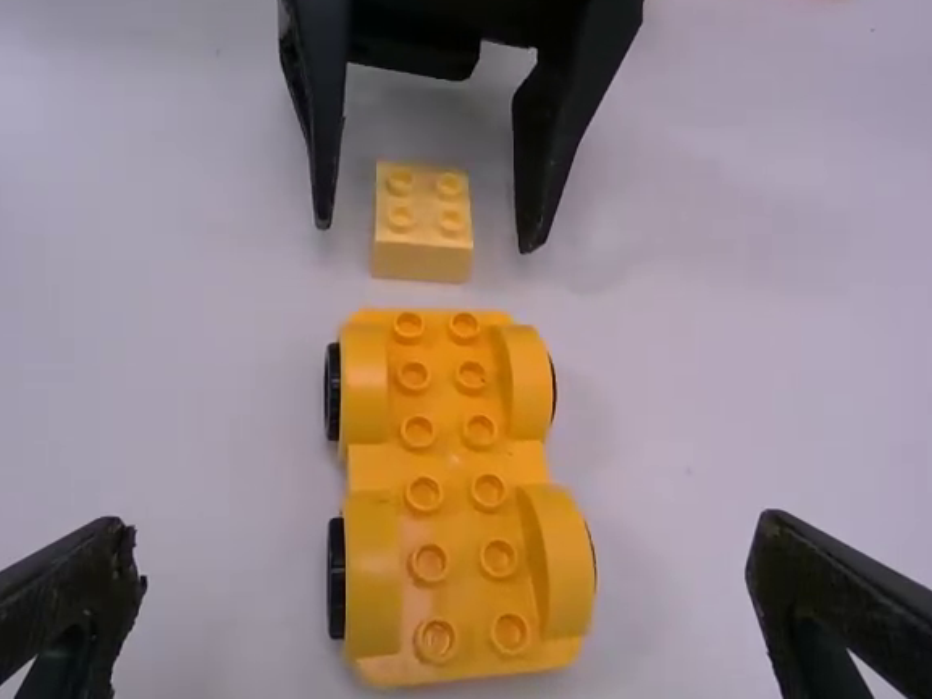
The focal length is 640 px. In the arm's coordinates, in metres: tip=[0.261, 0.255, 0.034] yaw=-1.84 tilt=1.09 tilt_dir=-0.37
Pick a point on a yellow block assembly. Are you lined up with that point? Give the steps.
Yellow block assembly: pixel (462, 577)
Spot straight below the gripper: (401, 615)
Error right in the picture ≈ 0.014 m
Error up in the picture ≈ 0.009 m
Picture right, in the arm's axes = (cos(yaw), sin(yaw)) = (cos(-1.84), sin(-1.84)) = (-0.266, -0.964)
Picture up, in the arm's axes = (-sin(yaw), cos(yaw)) = (0.964, -0.266)
Move = error right * picture right + error up * picture up = 0.014 * (-0.266, -0.964) + 0.009 * (0.964, -0.266) = (0.005, -0.016) m
Target = tip + move = (0.261, 0.255) + (0.005, -0.016) = (0.266, 0.239) m
Distance to move = sqrt(0.005^2 + (-0.016)^2) = 0.017 m
Lined up (within 0.02 m)? 0.017 < 0.02, so yes
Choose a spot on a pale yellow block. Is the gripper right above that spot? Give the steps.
Pale yellow block: pixel (424, 210)
Spot straight below the gripper: (401, 615)
Error right in the picture ≈ 0.004 m
Error up in the picture ≈ 0.125 m
Picture right, in the arm's axes = (cos(yaw), sin(yaw)) = (cos(-1.84), sin(-1.84)) = (-0.266, -0.964)
Picture up, in the arm's axes = (-sin(yaw), cos(yaw)) = (0.964, -0.266)
Move = error right * picture right + error up * picture up = 0.004 * (-0.266, -0.964) + 0.125 * (0.964, -0.266) = (0.119, -0.037) m
Target = tip + move = (0.261, 0.255) + (0.119, -0.037) = (0.380, 0.218) m
Distance to move = sqrt(0.119^2 + (-0.037)^2) = 0.125 m
Lined up (within 0.02 m)? 0.125 >= 0.02, so no
